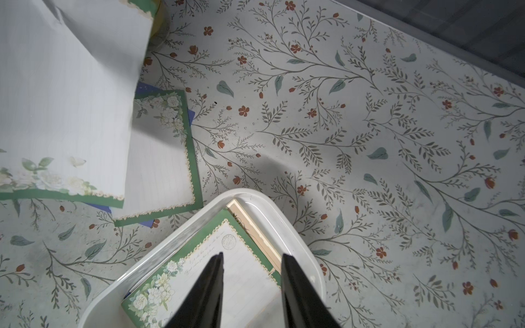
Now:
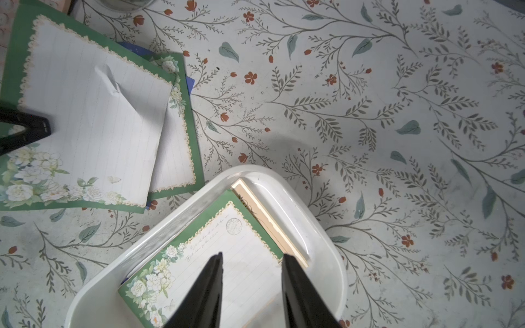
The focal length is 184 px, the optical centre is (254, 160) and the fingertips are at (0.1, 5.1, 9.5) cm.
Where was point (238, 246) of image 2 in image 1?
[232, 260]
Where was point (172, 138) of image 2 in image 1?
[174, 164]
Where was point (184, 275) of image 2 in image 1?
[183, 288]
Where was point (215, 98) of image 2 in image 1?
[213, 128]
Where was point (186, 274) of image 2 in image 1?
[185, 287]
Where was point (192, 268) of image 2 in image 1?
[190, 281]
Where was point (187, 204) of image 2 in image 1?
[189, 223]
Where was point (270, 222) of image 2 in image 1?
[260, 238]
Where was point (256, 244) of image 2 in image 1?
[249, 257]
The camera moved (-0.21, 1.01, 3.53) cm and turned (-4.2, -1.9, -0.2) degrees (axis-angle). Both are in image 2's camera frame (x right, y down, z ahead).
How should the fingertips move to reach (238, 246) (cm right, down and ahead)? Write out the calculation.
Match in image 1: (232, 260)
Lens distortion: small
Corrected for the turn = (232, 260) rotated by (4.2, 1.9, 0.2) degrees = (239, 243)
Shift in y = 243 - 246 = -3 px, too small to triangulate
Estimated depth: about 22.3 cm
Right of the camera: about -2.0 cm
Down from the camera: about 9.6 cm
From the fingertips = (right, down, depth) - fingertips = (-2.0, 9.6, 22.3) - (0.1, 5.1, 9.5) = (-2.1, 4.5, 12.8) cm
Would the fingertips close on that exact spot? no
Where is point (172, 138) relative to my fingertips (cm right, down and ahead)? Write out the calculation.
Match in image 1: (174, 164)
Lens distortion: small, but non-square pixels can throw off triangulation
Estimated depth: about 23.7 cm
Right of the camera: about -10.6 cm
Down from the camera: about -2.6 cm
From the fingertips = (right, down, depth) - fingertips = (-10.6, -2.6, 23.7) - (0.1, 5.1, 9.5) = (-10.7, -7.7, 14.2) cm
Would the fingertips close on that exact spot? no
